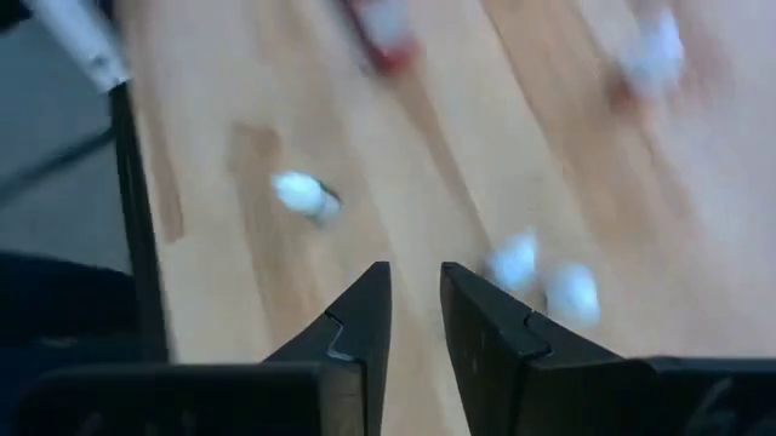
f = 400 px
Query: How far sideways, vertically and forward or back is the small bottle at (303,193) from the tool tip in centimetres? Positive means right and up and forward.
Result: [-4.9, 0.1, 8.3]
